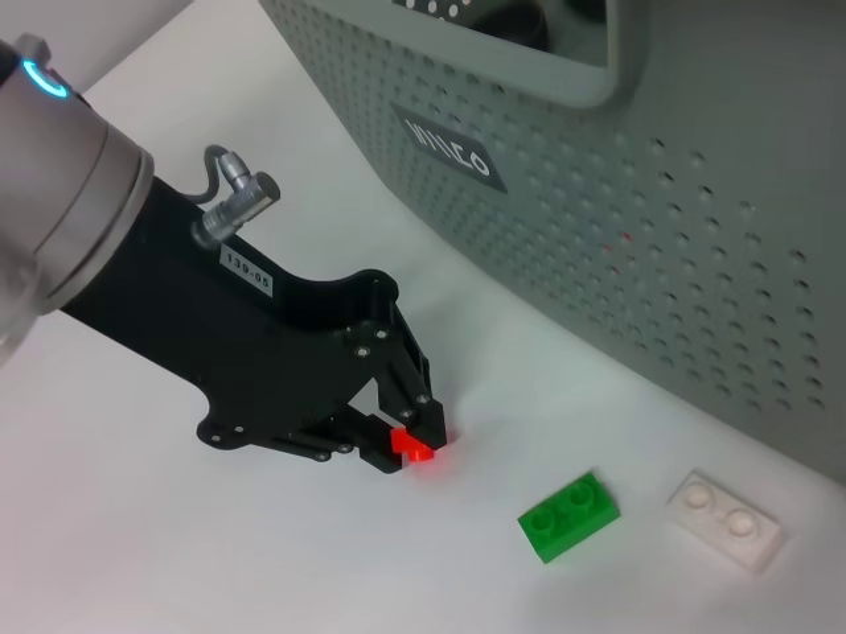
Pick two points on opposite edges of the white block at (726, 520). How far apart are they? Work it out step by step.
True span ≈ 1.7 cm
Edge pixels: (710, 545), (739, 501)
Span in the image = √((739 − 710)² + (545 − 501)²) = 53 px
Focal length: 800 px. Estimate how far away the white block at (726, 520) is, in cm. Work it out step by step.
Depth = focal length × true span ÷ span in the image = 800 × 1.7 ÷ 53 = 25.7 cm
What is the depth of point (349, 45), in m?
0.265
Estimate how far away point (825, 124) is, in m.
0.130
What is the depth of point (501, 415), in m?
0.316
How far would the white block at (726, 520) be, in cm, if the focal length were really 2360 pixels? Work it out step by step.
Depth = focal length × true span ÷ span in the image = 2360 × 1.7 ÷ 53 = 75.7 cm
